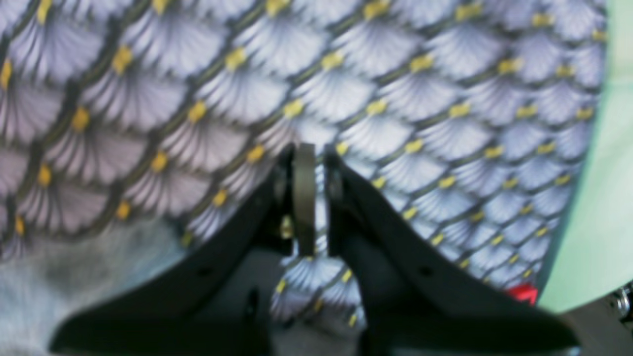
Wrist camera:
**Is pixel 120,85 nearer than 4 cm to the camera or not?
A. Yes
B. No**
B.

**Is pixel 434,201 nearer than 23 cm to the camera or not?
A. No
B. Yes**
B.

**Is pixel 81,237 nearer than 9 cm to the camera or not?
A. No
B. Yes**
A.

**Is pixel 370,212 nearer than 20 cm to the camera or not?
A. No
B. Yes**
B.

